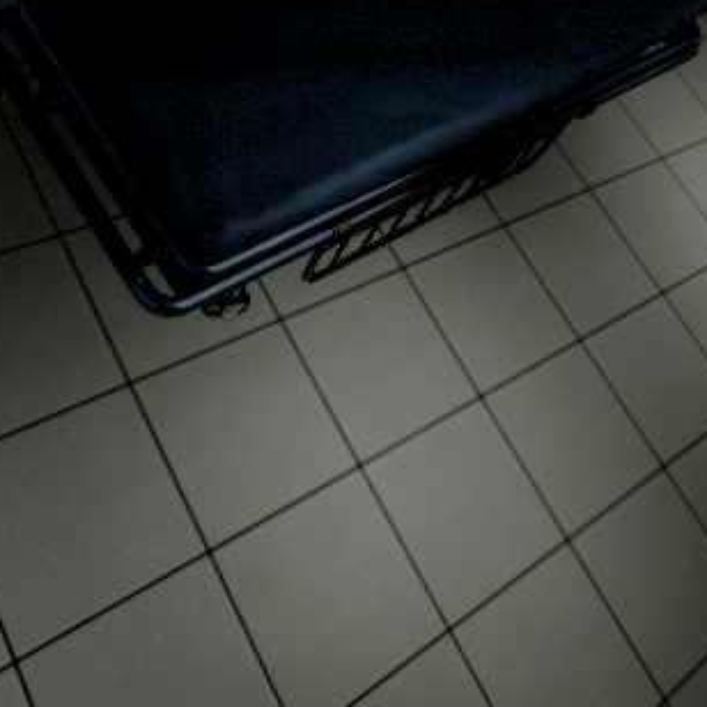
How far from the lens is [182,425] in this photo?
206 cm

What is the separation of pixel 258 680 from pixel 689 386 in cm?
186

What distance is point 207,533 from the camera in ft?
6.56

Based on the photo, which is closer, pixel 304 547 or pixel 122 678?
pixel 122 678

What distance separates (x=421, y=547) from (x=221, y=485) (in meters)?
0.61

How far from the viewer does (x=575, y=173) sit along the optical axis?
118 inches

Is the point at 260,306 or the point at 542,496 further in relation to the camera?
the point at 542,496

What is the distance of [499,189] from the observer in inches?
111

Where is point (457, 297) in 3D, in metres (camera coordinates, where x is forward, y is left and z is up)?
(2.57, -0.36, 0.21)

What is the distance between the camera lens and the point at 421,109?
168 centimetres

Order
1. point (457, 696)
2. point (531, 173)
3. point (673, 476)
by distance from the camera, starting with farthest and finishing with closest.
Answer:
point (531, 173) → point (673, 476) → point (457, 696)

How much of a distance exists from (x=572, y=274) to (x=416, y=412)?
912 millimetres

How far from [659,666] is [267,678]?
1211mm

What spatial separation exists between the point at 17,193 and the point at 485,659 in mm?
1893

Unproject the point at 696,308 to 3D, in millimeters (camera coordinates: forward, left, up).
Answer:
(2982, -1348, 198)

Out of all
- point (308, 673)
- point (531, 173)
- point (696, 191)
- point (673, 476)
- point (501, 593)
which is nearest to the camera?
point (308, 673)

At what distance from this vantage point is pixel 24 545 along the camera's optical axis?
183cm

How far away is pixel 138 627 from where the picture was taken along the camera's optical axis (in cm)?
187

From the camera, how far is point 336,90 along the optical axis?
162 centimetres

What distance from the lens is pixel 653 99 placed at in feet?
11.1

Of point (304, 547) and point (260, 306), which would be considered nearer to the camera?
point (304, 547)

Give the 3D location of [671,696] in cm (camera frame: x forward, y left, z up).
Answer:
(235, -92, -98)

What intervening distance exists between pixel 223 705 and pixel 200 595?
254mm
